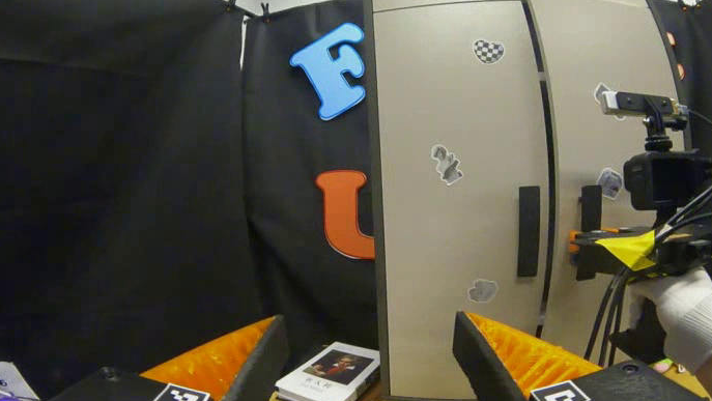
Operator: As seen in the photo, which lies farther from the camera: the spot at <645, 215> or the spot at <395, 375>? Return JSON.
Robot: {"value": "spot at <395, 375>"}
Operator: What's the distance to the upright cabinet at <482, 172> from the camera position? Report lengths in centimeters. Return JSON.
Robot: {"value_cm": 43.9}
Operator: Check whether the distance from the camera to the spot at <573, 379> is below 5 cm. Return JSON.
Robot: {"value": false}
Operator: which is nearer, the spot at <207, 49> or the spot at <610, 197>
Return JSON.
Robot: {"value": "spot at <610, 197>"}
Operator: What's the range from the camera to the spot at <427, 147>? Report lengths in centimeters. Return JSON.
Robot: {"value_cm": 45.6}
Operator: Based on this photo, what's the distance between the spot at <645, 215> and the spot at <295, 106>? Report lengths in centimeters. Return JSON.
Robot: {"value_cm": 95.1}
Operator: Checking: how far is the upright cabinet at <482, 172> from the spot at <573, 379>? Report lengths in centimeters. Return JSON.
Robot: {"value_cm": 39.9}
